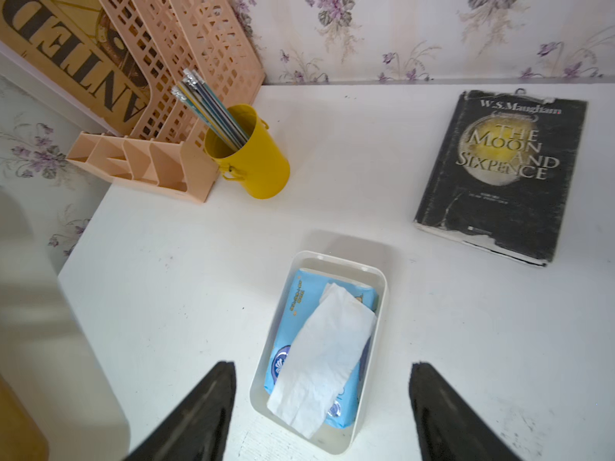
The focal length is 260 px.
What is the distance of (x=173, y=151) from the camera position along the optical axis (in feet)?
1.601

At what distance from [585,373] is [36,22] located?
80.8cm

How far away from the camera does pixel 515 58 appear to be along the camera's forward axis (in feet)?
1.270

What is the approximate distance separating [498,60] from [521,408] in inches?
17.90

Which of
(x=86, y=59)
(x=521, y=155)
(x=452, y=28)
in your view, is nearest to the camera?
(x=521, y=155)

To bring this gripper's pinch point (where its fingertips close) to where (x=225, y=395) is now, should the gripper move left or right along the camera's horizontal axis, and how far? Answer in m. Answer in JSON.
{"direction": "left", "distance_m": 0.031}

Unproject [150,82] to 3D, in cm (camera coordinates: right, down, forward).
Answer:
(-31.8, -28.0, 53.7)

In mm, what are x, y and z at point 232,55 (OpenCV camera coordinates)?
(-146, -320, 511)

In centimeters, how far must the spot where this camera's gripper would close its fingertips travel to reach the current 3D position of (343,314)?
18.8

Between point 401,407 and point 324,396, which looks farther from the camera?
point 401,407

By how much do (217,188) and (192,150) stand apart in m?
0.079

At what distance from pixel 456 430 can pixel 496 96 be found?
44.7 centimetres

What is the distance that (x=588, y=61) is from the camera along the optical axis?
35.4 cm

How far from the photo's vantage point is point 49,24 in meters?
0.406

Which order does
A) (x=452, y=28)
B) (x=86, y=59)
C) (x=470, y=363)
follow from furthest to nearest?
(x=86, y=59) > (x=452, y=28) > (x=470, y=363)

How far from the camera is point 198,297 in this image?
44.1cm

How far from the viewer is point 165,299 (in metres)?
0.465

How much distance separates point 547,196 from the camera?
0.295m

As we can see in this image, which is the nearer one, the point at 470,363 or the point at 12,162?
the point at 470,363

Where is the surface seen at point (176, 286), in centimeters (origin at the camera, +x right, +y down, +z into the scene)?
(-23.0, 9.2, 46.7)

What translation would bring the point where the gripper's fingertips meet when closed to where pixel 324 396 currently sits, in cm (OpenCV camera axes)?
(1.3, 10.6, 16.6)

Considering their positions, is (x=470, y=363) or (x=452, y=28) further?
(x=452, y=28)

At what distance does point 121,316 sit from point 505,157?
2.176 ft

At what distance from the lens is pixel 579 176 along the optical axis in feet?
1.012

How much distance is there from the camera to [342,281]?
0.998 feet

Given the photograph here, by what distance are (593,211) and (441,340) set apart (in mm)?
230

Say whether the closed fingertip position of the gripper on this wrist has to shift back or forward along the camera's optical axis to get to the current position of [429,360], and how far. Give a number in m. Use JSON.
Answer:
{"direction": "forward", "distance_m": 0.203}
